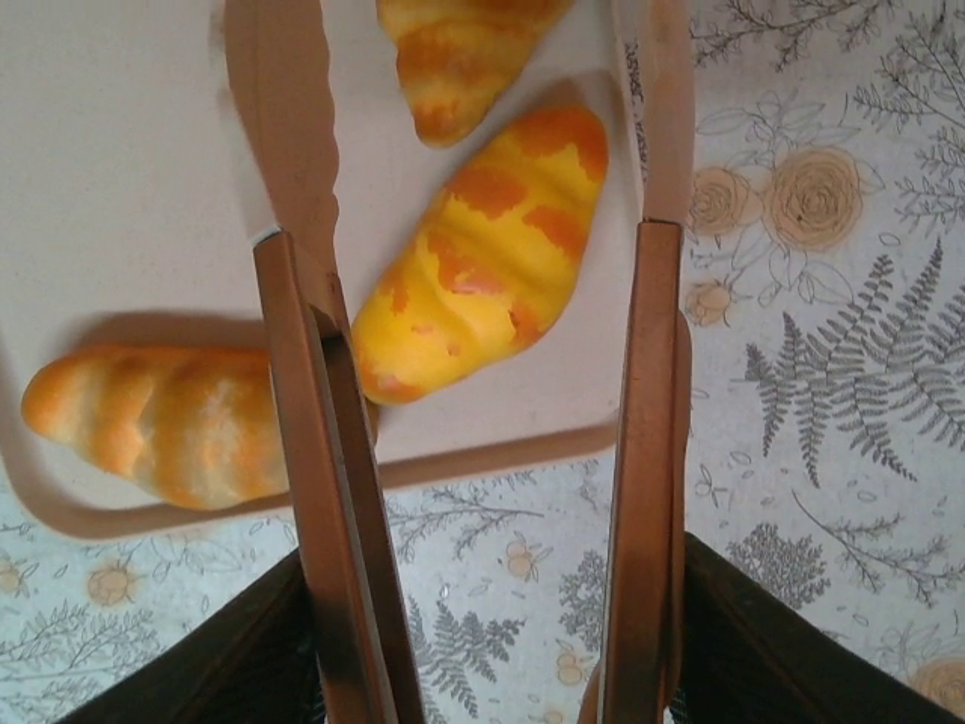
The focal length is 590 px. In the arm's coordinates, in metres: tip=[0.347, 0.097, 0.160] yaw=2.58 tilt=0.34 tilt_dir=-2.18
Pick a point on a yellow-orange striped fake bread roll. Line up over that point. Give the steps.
Yellow-orange striped fake bread roll: pixel (490, 257)
Where the gripper would land: (488, 399)
Offset right in the image ≈ 0.002 m
Offset up in the image ≈ 0.055 m
Image right, in the arm's axes = (cos(yaw), sin(yaw)) = (cos(2.58), sin(2.58)) = (-0.846, 0.533)
Image up, in the arm's axes = (-sin(yaw), cos(yaw)) = (-0.533, -0.846)
Move = offset right · image right + offset up · image up = 0.002 · (-0.846, 0.533) + 0.055 · (-0.533, -0.846) = (-0.031, -0.045) m
Target = tip + move = (0.347, 0.097) + (-0.031, -0.045) = (0.316, 0.052) m
Length of the move = √((-0.031)² + (-0.045)²) = 0.055 m
Lined up before the move (within 0.02 m)? 0.055 ≥ 0.02, so no
